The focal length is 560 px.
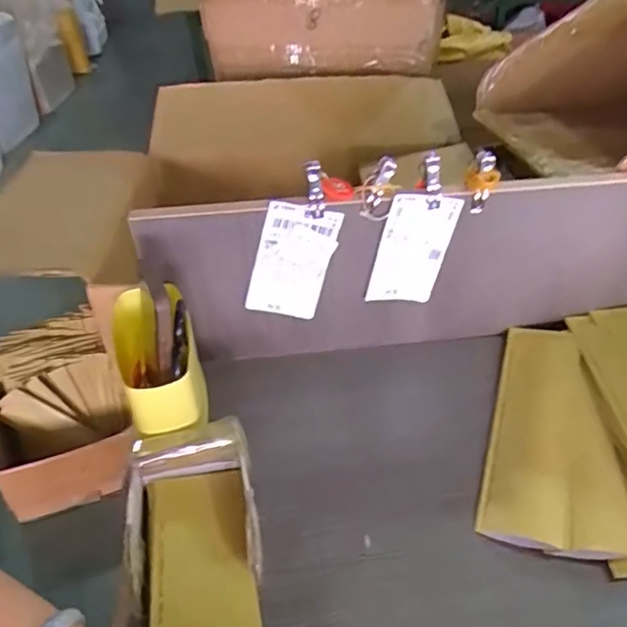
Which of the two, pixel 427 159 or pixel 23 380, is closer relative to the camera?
pixel 427 159

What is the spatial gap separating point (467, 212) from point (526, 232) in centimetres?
7.5

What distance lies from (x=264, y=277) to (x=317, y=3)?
679 mm

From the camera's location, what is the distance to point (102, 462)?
47.04 inches

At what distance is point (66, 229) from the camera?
3.366 feet

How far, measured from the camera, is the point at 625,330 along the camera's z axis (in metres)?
0.65

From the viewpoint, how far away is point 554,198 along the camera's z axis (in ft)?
1.89

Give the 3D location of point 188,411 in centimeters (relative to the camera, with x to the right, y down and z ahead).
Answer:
(-11.5, 9.0, 51.6)

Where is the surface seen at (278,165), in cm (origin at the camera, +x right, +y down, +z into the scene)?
(-6.7, -28.6, 109.1)

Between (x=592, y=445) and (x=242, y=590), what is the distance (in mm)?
357

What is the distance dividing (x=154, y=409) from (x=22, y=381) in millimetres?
916

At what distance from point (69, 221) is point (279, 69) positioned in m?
0.51

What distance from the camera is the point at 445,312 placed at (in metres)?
0.66

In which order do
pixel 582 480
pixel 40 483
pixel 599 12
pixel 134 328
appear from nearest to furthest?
pixel 582 480 → pixel 134 328 → pixel 599 12 → pixel 40 483

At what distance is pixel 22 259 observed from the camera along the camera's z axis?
3.538 feet

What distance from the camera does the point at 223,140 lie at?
3.459ft

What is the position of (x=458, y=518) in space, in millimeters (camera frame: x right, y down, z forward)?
(133, 188, 512)

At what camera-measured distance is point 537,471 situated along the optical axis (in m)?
0.54

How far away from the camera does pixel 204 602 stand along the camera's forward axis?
42.9cm

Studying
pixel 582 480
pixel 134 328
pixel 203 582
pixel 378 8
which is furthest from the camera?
pixel 378 8

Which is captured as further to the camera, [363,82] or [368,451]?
[363,82]

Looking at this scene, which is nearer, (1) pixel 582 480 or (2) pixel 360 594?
(2) pixel 360 594

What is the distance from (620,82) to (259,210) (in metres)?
0.73
